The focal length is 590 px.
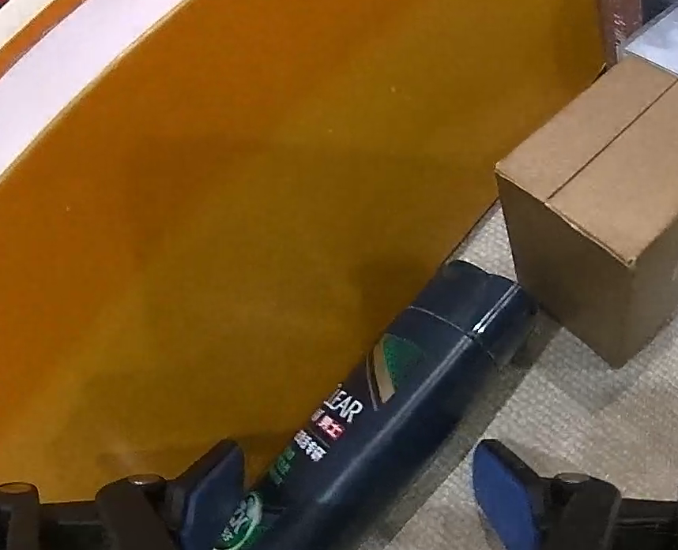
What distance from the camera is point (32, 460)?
123 mm

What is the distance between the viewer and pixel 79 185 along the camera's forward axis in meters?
0.11

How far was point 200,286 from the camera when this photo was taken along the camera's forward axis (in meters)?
0.14

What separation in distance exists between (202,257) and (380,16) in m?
0.08

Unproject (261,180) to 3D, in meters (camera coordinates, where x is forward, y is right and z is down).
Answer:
(0.138, -0.018, -0.022)

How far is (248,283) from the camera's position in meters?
0.15

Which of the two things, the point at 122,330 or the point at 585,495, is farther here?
the point at 122,330

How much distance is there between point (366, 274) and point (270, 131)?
2.23 inches

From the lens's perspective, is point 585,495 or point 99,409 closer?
point 585,495

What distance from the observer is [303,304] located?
161mm

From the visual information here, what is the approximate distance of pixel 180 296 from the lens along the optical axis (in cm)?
13.5

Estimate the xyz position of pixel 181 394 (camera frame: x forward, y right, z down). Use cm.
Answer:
(14.5, -4.0, 3.0)

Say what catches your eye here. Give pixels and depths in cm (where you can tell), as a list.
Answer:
- dark blue shampoo bottle [401,410]
- orange box [219,197]: 13.3 cm
- brown cardboard box [630,213]

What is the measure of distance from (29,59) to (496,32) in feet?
0.74

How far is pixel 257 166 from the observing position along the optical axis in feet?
0.45

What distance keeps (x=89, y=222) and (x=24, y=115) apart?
0.666 feet

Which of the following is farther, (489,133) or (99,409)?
(489,133)

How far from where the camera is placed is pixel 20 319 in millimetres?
111
